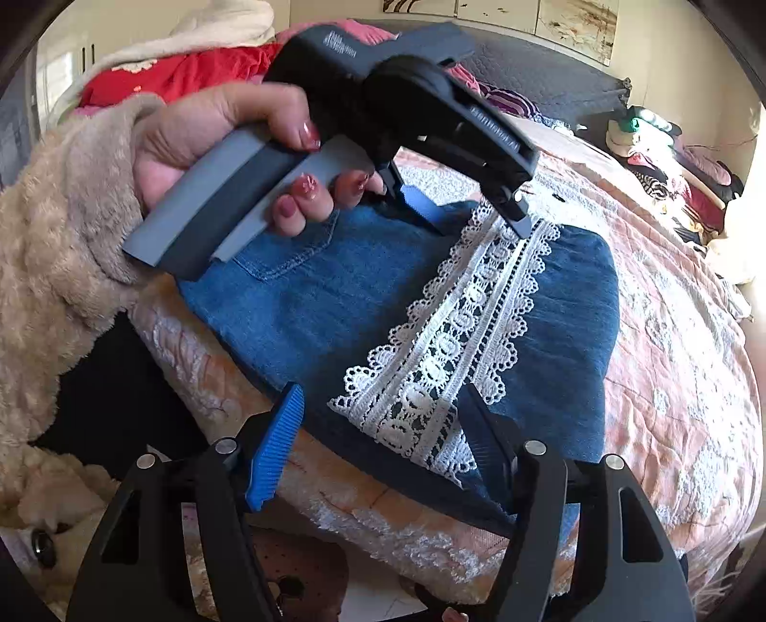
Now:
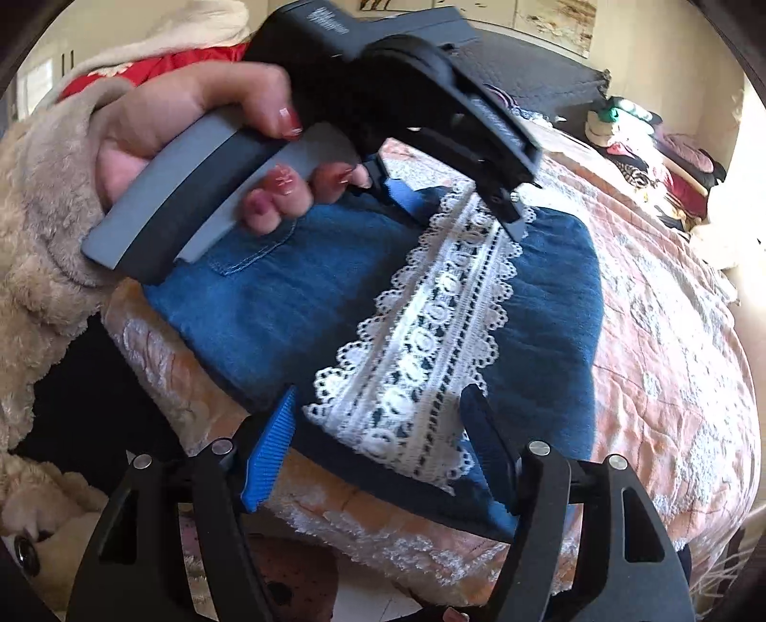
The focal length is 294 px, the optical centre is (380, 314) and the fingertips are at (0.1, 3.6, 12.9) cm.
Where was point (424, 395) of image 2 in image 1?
[443, 394]
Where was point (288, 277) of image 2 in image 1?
[327, 285]
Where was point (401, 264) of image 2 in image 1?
[433, 275]
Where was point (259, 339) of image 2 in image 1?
[299, 345]
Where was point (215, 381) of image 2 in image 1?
[253, 383]
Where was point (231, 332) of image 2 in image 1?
[271, 336]
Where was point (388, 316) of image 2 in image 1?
[416, 324]
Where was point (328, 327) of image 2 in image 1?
[365, 334]
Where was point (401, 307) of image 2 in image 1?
[429, 315]
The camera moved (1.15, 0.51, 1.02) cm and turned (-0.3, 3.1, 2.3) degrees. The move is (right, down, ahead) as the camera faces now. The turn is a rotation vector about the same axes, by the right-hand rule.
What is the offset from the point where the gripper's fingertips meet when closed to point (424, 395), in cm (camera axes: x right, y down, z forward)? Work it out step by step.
In image 1: (443, 394)
Lens distortion: too large to triangulate
Depth by eye ≈ 12.2 cm
Right of the camera ≈ 1.9 cm
Down from the camera ≈ 3.5 cm
From the fingertips = (right, down, depth) - fingertips = (1.9, 3.5, 12.2) - (0.1, 3.6, 12.9) = (1.8, -0.1, -0.7) cm
Between the fingers? yes
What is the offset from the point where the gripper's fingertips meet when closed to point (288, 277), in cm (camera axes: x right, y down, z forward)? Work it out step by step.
In image 1: (327, 285)
Lens distortion: too large to triangulate
Depth by eye ≈ 17.1 cm
Right of the camera ≈ -5.5 cm
Down from the camera ≈ -2.3 cm
From the fingertips = (right, down, depth) - fingertips = (-5.5, -2.3, 17.1) - (0.1, 3.6, 12.9) = (-5.6, -5.9, 4.2) cm
Between the fingers? no
